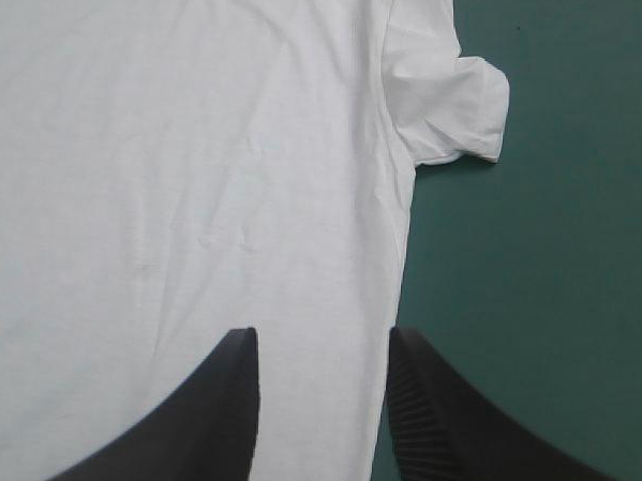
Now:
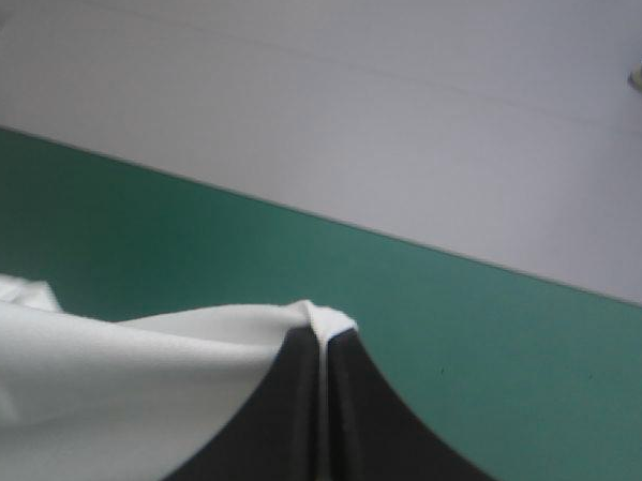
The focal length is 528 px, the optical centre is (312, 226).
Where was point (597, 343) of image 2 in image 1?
out of view
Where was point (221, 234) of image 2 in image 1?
out of view
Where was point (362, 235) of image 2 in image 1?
out of view
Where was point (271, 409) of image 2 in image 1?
on the gripper
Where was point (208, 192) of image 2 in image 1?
out of view
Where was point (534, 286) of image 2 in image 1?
out of view
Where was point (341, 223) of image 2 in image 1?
out of view
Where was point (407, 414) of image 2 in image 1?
on the gripper
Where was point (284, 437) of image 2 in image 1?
on the gripper
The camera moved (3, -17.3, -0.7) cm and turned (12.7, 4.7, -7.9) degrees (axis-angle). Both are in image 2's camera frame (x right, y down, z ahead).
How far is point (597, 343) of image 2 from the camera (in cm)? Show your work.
In image 1: out of view, so can't triangulate
Estimated depth ≈ 54.2 cm
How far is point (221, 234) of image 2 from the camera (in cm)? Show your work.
In image 1: out of view, so can't triangulate
Estimated depth ≈ 58.1 cm
